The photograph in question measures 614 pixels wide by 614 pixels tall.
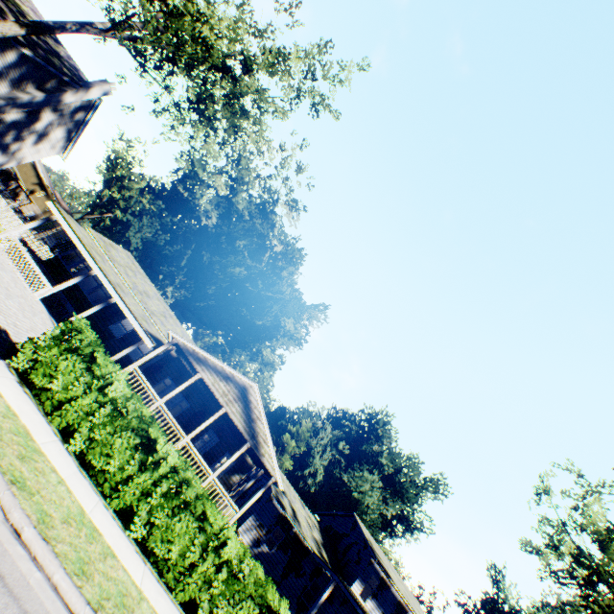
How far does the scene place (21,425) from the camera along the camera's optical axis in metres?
5.86

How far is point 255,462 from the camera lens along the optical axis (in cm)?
2133

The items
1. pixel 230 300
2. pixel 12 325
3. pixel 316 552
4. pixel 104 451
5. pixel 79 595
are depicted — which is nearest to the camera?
pixel 79 595

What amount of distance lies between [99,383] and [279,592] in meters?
24.2

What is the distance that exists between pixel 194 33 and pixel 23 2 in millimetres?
23644

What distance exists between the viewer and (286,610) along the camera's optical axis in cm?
800

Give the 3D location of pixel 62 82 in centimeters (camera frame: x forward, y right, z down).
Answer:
(2344, -1864, -1718)

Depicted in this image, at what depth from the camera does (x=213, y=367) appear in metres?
18.5

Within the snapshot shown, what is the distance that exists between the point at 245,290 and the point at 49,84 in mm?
36839

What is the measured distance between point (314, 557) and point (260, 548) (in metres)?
4.62

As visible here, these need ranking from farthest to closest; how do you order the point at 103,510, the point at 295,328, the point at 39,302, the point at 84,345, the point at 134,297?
the point at 295,328 > the point at 134,297 > the point at 39,302 > the point at 84,345 > the point at 103,510

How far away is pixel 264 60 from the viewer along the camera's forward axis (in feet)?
47.7

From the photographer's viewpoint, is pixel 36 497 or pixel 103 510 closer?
pixel 36 497

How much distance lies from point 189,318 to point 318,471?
114 ft

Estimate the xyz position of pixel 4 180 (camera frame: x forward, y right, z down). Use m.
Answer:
(54.53, -53.76, -22.41)

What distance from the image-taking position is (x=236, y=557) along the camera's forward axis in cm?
783

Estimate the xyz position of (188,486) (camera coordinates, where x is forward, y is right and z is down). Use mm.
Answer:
(7914, -3054, 4637)

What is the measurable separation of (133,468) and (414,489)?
162 feet

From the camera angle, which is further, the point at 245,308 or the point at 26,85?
the point at 245,308

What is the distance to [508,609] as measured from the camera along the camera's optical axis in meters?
58.9

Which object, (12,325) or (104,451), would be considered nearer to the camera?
(104,451)

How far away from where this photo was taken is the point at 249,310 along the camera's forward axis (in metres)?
54.2

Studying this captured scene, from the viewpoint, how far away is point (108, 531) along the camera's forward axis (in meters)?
6.32
